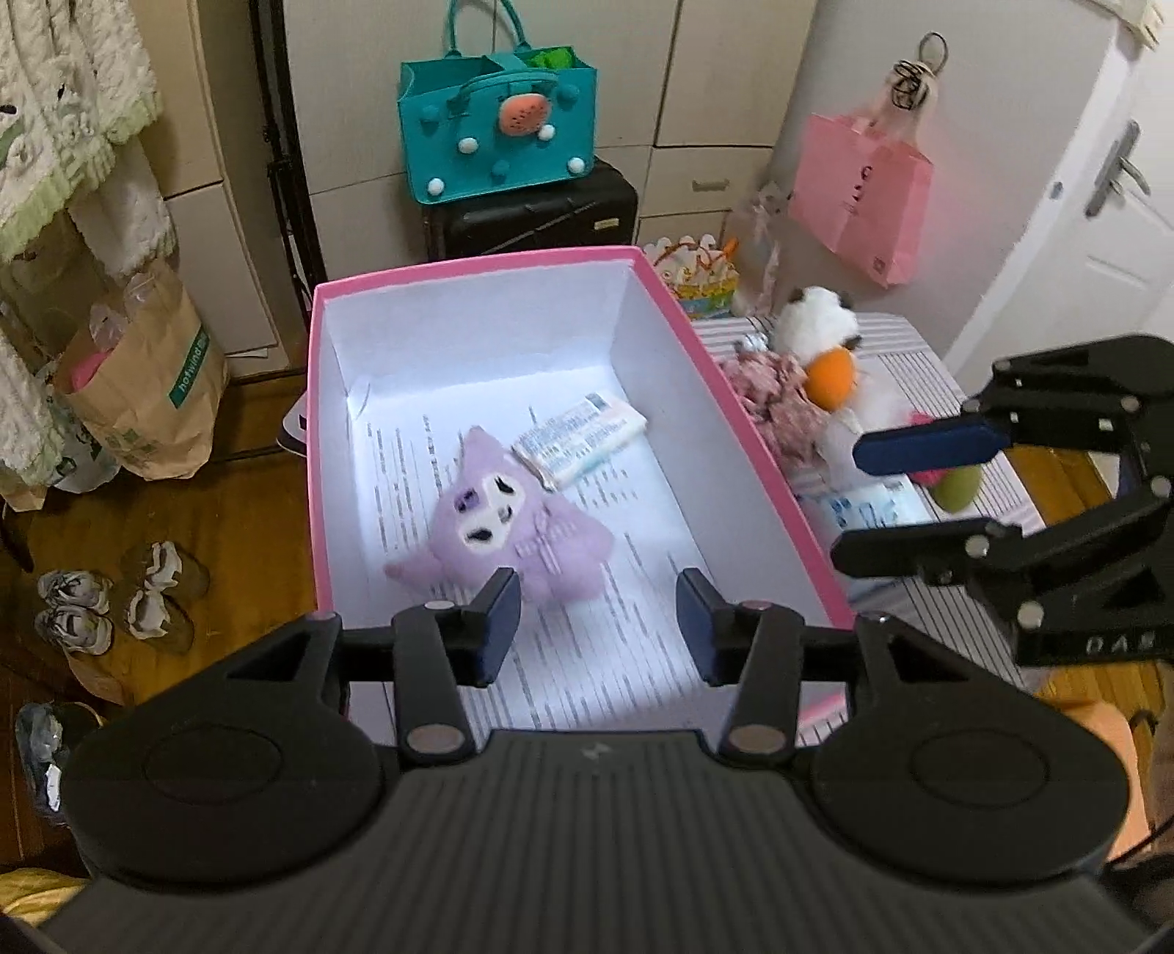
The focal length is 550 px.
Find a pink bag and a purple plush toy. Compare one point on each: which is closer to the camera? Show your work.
Pink bag: at (862, 183), depth ≈ 87.5 cm
Purple plush toy: at (495, 518), depth ≈ 29.1 cm
Compare the depths: 29.1 < 87.5
Closer: purple plush toy
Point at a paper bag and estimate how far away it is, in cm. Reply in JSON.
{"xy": [148, 405], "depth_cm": 71.1}
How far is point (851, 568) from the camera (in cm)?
15.1
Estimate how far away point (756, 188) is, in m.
1.238
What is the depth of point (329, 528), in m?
0.222
